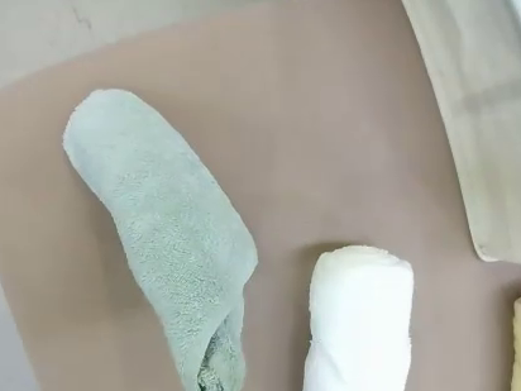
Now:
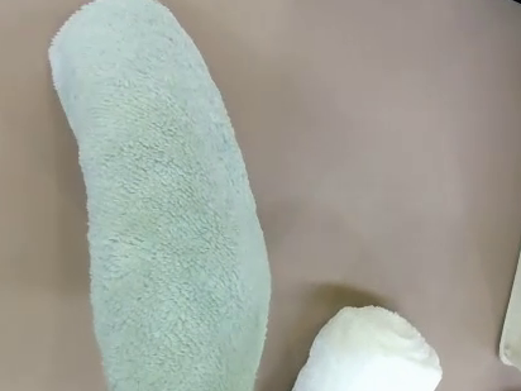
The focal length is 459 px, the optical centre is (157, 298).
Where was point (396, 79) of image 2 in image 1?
[302, 80]
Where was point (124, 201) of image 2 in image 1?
[133, 202]
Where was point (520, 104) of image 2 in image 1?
[406, 56]
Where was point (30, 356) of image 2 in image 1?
[108, 373]
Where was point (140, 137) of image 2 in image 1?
[133, 168]
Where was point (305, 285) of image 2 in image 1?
[294, 251]
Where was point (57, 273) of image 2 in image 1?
[112, 300]
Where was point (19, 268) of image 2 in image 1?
[83, 305]
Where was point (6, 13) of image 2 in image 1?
[25, 126]
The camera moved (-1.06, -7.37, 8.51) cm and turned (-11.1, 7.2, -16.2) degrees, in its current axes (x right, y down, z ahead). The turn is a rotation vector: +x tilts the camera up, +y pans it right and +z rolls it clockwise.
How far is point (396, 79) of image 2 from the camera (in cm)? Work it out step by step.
In image 1: (302, 80)
Lens distortion: too large to triangulate
Depth by eye ≈ 22.5 cm
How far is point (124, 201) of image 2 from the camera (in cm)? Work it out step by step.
In image 1: (133, 202)
Lens distortion: small
With the camera's turn undone = (133, 202) rotated by (11.1, -7.2, 16.2) degrees = (115, 92)
Parallax in y = 92 - 201 = -109 px
Pixels from centre = 92 - 298 = -206 px
Depth = (focal length * move down - pixels from centre * move ahead) / parallax = (459 * (-7.37) - (-206) * 8.51) / (-109) = (-3382.83 - (-1753.06)) / (-109) = -1629.77 / (-109) = 15.0 cm
